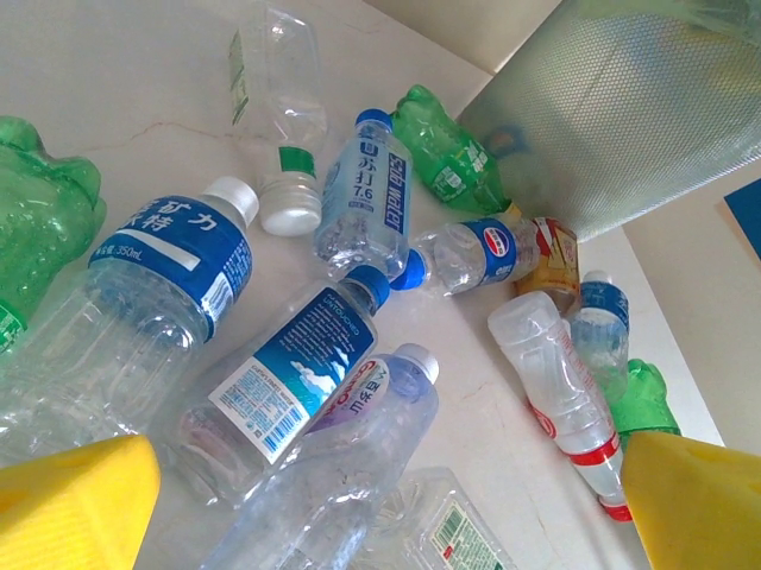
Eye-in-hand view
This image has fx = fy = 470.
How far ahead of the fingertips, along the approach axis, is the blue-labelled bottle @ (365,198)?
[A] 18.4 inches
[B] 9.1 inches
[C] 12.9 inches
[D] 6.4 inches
[B] 9.1 inches
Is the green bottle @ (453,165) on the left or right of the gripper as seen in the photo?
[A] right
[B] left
[A] right
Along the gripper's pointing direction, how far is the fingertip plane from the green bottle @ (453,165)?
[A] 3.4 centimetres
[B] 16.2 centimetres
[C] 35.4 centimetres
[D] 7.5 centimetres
[C] 35.4 centimetres
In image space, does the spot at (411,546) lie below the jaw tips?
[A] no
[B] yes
[B] yes
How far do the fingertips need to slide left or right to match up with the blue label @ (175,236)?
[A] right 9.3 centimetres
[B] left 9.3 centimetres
[B] left 9.3 centimetres
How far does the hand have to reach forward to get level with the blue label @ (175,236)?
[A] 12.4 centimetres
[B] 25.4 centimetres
[A] 12.4 centimetres
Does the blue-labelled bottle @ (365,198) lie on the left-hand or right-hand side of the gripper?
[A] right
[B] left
[B] left
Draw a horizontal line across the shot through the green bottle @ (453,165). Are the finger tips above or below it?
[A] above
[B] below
[B] below
